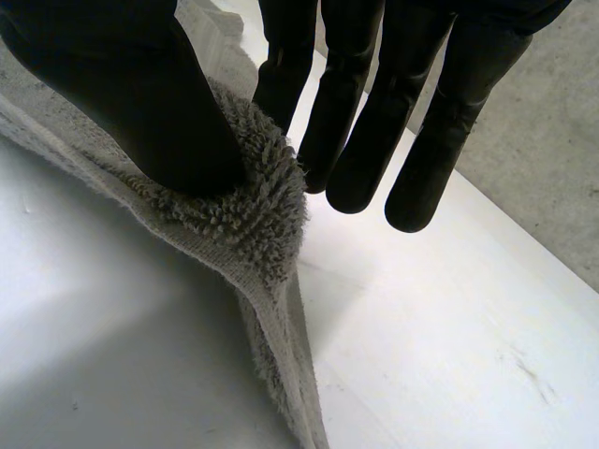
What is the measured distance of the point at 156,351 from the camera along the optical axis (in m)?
0.15

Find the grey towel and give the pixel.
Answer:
(248,220)

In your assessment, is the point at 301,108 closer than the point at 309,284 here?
No

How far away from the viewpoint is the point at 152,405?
136 mm

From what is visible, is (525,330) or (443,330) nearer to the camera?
(443,330)

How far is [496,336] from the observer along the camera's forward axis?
29.8 centimetres

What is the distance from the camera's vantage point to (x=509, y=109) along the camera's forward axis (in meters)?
0.58

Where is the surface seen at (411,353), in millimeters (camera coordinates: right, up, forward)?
(72, -82, 229)

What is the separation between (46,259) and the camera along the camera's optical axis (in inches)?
6.06

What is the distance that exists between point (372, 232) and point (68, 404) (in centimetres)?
24.2

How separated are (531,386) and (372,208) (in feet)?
0.61

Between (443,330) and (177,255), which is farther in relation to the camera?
(443,330)

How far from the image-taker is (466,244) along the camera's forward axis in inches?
15.96

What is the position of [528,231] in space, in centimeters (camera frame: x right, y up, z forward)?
(38.4, -1.7, 60.5)

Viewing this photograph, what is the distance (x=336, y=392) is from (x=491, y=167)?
0.56 m

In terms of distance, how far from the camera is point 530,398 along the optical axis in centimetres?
26.2

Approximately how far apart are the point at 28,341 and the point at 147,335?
0.134ft

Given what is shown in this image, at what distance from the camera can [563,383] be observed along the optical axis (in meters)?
0.30
